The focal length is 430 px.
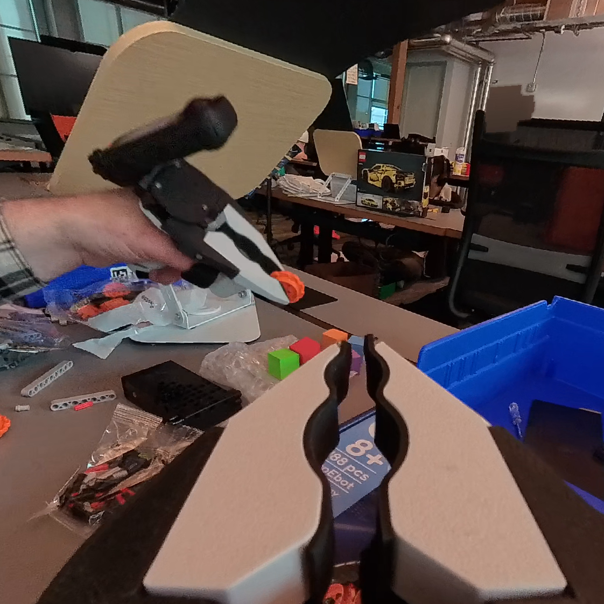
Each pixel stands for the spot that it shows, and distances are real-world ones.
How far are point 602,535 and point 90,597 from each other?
0.260ft

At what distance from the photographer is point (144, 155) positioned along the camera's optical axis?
1.269 ft

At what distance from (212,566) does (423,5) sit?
0.57 meters

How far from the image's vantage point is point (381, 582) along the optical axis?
189 millimetres

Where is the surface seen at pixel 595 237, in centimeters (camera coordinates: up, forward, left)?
(17.5, 124.2, -87.5)

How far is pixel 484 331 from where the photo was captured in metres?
0.42

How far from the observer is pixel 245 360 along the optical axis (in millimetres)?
477

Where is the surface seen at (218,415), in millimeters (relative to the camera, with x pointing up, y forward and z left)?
(-116, 420, 78)

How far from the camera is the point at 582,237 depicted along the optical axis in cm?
127.0

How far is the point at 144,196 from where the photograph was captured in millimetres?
398

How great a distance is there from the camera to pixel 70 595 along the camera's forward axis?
59 mm

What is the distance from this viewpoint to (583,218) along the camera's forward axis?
1.25m

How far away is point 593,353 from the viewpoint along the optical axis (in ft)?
1.58

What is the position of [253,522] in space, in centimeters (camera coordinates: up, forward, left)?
(-3.8, 6.8, 0.8)
